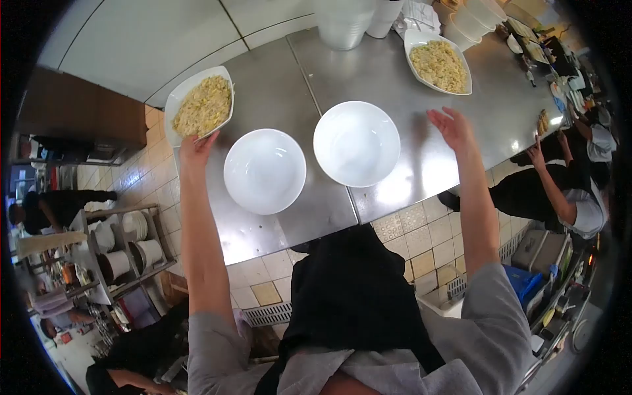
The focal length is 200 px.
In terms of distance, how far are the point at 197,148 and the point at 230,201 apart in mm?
172

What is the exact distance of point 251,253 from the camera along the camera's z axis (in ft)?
1.705

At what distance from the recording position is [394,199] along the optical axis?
1059mm

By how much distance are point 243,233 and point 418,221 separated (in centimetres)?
119.6

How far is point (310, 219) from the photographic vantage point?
508mm

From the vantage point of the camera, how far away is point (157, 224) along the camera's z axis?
1.313 m

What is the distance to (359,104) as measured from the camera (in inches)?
15.19

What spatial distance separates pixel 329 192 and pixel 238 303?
1380mm

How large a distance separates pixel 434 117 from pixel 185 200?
0.598m

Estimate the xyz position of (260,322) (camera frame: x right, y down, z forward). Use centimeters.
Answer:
(-45.7, 102.3, 138.5)

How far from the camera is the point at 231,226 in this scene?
1.717 ft

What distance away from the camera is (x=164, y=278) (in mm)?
1385

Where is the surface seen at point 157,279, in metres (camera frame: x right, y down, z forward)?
(-1.516, 0.788, 1.383)

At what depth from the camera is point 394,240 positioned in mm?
1315

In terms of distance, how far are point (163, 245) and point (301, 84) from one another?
5.394 ft

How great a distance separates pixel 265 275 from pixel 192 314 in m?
1.197

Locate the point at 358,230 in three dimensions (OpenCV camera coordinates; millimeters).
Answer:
(181, 139, 831)

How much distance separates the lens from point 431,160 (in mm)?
495

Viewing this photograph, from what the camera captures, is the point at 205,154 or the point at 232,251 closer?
the point at 205,154
